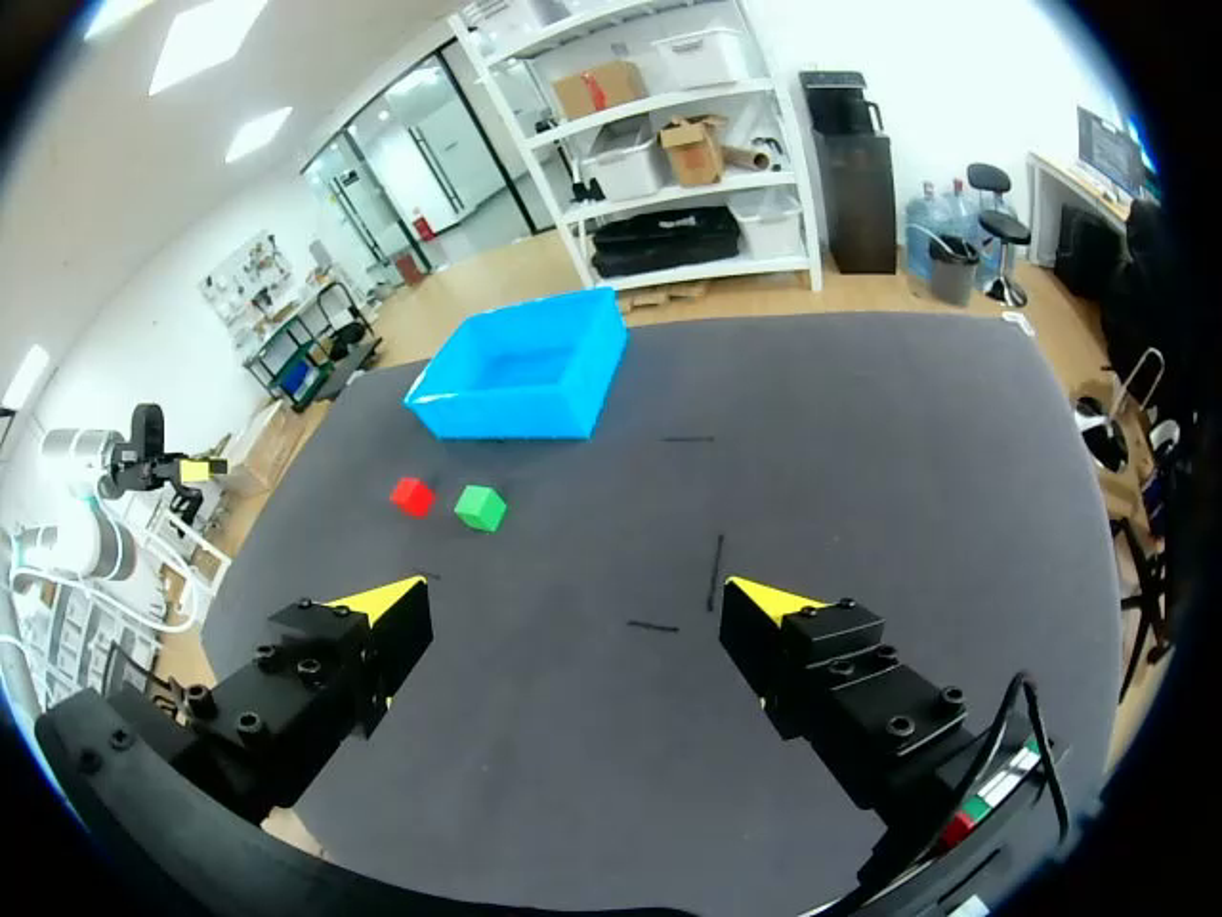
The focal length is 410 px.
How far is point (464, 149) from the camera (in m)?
2.917
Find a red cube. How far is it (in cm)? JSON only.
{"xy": [413, 497], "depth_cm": 40.1}
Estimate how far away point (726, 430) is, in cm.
33.6
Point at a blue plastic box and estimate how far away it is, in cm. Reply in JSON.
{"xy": [524, 371], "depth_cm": 51.3}
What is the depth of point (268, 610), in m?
0.403
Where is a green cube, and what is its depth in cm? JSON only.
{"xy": [482, 507], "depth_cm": 34.6}
